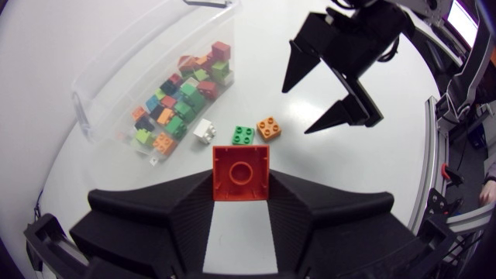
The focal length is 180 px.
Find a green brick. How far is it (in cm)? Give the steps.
Location: (243, 135)
Edge pixels: (233, 135), (253, 135)
Size in the image = 253 - 233 = 20 px
Actual size ≈ 3.3 cm
Depth = focal length × actual size / size in the image = 180 × 3.3 / 20 = 29.7 cm
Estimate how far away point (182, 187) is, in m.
0.064
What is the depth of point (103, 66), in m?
0.235
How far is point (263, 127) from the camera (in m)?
0.290
